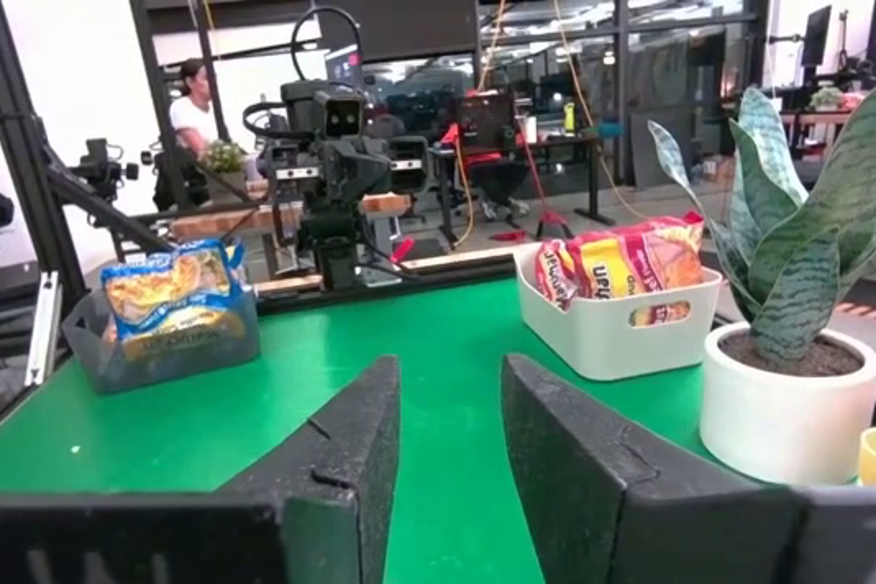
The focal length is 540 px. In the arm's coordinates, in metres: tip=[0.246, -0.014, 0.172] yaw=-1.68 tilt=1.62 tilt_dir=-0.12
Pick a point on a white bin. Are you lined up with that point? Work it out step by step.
White bin: pixel (614, 351)
Going straight down, the gripper lands: below the image
Error right in the image ~ 0.147 m
Error up in the image ~ 0.326 m
Image right, in the arm's axes = (cos(yaw), sin(yaw)) = (cos(-1.68), sin(-1.68)) = (-0.109, -0.994)
Image up, in the arm's axes = (-sin(yaw), cos(yaw)) = (0.994, -0.109)
Move = error right * image right + error up * image up = 0.147 * (-0.109, -0.994) + 0.326 * (0.994, -0.109) = (0.308, -0.182) m
New position = tip + move = (0.246, -0.014) + (0.308, -0.182) = (0.554, -0.196) m
Length of the move = sqrt(0.308**2 + (-0.182)**2) = 0.358 m
Lined up (within 0.02 m)? 0.358 >= 0.02, so no
